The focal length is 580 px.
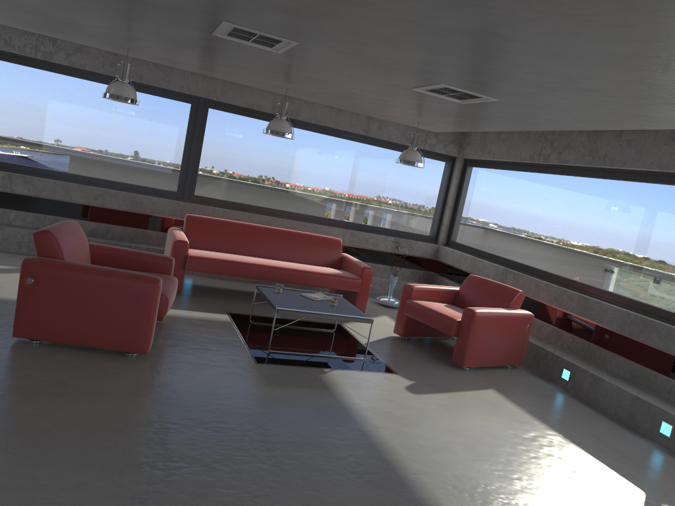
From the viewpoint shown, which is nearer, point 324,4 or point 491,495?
point 324,4

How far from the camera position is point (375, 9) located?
3108mm

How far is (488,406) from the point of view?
5.26 meters

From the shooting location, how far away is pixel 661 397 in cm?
557

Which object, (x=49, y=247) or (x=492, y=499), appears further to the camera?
(x=49, y=247)

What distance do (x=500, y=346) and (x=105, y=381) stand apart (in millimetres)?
4120

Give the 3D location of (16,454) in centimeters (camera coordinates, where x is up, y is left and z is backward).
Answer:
(-105, 167, -305)

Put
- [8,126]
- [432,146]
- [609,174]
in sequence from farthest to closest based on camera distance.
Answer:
[432,146] → [8,126] → [609,174]

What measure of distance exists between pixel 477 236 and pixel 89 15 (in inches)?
248

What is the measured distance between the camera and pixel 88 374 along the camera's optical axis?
13.8ft

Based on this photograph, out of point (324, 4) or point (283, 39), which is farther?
point (283, 39)

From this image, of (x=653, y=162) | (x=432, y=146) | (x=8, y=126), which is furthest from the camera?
(x=432, y=146)

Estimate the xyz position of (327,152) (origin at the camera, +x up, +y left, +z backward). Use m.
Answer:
(1.56, 0.16, -9.06)

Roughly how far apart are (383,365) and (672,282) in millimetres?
3044

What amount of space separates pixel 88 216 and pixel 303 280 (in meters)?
3.13

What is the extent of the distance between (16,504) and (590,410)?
502cm

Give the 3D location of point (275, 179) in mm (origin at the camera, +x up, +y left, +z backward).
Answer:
(1115, 945, -8864)

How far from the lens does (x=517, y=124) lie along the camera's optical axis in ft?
20.0

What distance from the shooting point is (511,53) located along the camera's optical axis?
11.3ft

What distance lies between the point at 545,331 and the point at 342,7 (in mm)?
5307

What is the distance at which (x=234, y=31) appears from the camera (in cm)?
440

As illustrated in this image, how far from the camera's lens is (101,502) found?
2792mm

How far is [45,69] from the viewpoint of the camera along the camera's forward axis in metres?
7.53
